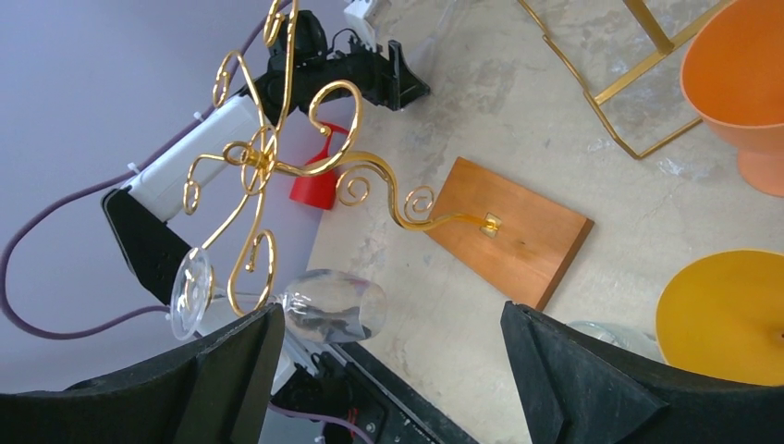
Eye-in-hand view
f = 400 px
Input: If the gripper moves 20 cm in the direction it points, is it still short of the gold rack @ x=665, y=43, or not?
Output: yes
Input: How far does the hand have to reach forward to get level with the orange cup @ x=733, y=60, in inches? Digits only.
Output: 6
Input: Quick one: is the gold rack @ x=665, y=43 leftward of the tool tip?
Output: no
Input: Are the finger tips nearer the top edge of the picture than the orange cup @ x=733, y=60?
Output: no
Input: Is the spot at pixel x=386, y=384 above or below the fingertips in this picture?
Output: below
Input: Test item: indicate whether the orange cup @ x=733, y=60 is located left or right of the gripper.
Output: right
